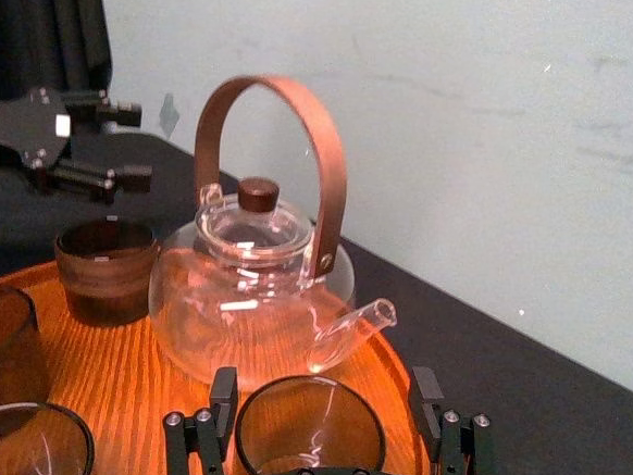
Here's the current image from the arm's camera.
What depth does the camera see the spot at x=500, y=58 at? 34.9 centimeters
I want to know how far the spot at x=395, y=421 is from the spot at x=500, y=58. 29.0 centimeters
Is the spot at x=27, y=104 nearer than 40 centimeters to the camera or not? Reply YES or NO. YES
